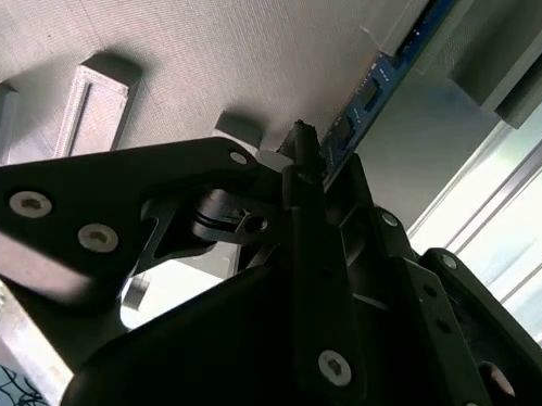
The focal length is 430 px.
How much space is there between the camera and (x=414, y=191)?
169mm

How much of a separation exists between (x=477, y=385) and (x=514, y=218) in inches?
5.01

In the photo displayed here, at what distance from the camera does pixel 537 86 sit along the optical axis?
0.391 ft

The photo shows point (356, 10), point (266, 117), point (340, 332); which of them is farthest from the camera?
point (266, 117)

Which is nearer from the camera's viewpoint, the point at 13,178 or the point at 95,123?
the point at 13,178

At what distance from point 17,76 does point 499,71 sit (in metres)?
0.160

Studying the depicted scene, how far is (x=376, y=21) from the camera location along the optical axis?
0.130 m

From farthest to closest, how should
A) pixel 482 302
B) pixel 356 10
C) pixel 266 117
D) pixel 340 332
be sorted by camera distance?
1. pixel 266 117
2. pixel 356 10
3. pixel 482 302
4. pixel 340 332

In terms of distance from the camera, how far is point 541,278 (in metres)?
0.196

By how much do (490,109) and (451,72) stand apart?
24 millimetres

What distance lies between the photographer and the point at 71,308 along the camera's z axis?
0.237 feet

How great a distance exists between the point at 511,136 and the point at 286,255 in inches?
4.51

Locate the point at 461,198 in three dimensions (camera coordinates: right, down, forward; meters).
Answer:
(0.079, -0.002, 0.175)

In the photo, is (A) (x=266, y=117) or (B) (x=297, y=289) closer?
(B) (x=297, y=289)

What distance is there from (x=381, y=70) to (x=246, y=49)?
1.78 inches

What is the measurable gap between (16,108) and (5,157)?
24 millimetres

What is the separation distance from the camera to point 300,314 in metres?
0.073

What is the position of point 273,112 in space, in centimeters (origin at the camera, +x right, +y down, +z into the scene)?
(0.1, -3.2, 15.3)

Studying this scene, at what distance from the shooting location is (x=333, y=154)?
0.472 ft

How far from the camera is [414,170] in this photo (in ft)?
0.536

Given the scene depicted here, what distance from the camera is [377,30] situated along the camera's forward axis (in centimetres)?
12.6

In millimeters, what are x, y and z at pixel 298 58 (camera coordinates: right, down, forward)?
(9, -48, 142)

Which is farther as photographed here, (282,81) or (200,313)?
(282,81)
